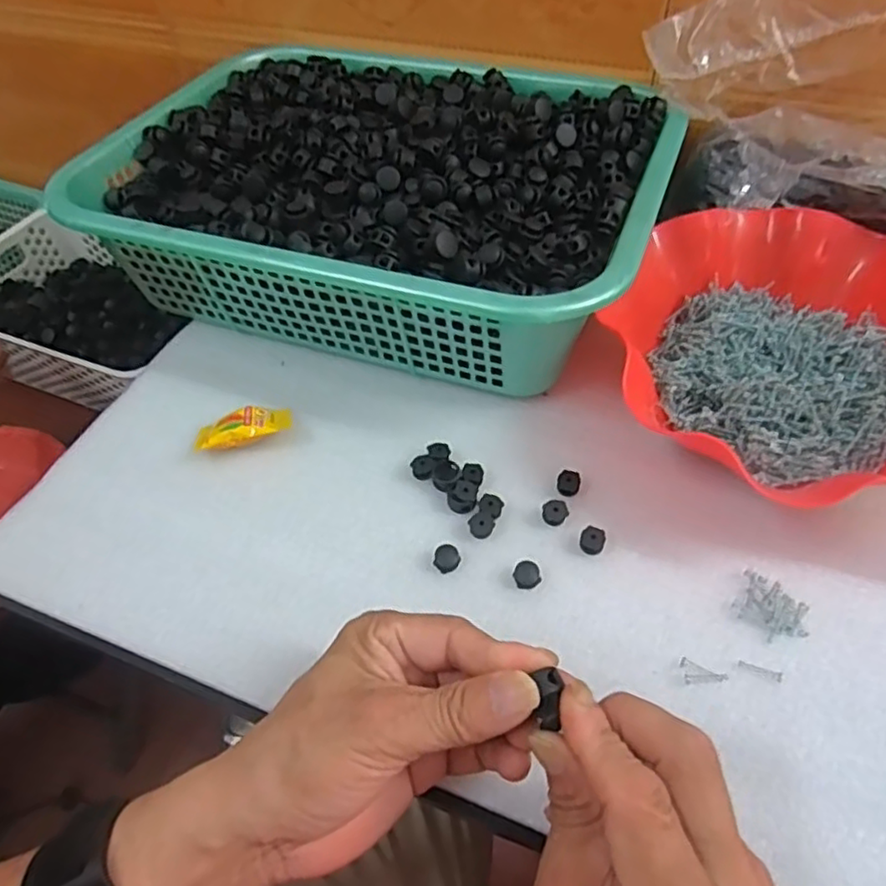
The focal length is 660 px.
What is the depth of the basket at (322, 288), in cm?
48.4
